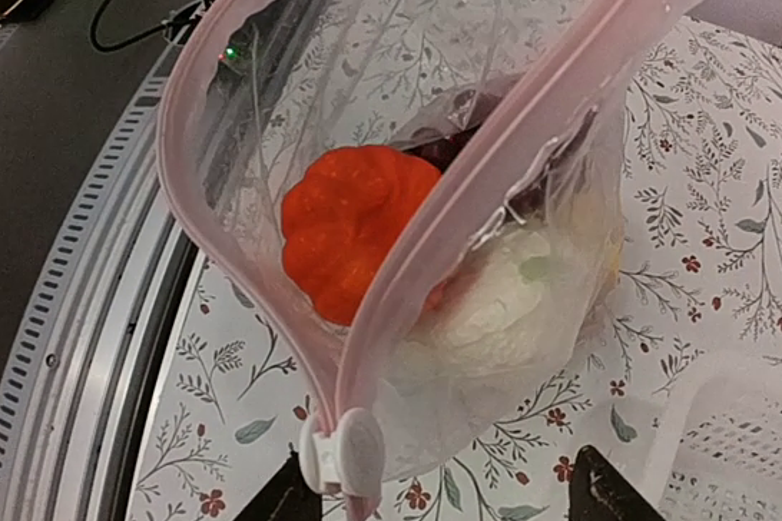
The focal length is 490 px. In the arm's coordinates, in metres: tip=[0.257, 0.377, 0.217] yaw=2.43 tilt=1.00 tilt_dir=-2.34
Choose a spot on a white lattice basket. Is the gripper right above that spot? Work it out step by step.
White lattice basket: pixel (771, 465)
Going straight down, the gripper lands at: (414, 487)
Offset right in the image ≈ 0.241 m
Offset up in the image ≈ -0.017 m (as if seen from straight overhead; perspective puts the point's pixel above the landing spot)
Image right, in the arm's axes = (cos(yaw), sin(yaw)) = (cos(2.43), sin(2.43)) = (-0.757, 0.653)
Image up, in the arm's axes = (-sin(yaw), cos(yaw)) = (-0.653, -0.757)
Move = offset right * image right + offset up * image up = 0.241 * (-0.757, 0.653) + (-0.017) * (-0.653, -0.757) = (-0.171, 0.170) m
New position = tip + move = (0.257, 0.377) + (-0.171, 0.170) = (0.086, 0.547) m
Distance to move = sqrt((-0.171)^2 + 0.170^2) = 0.241 m
Lined up (within 0.02 m)? 0.241 >= 0.02, so no
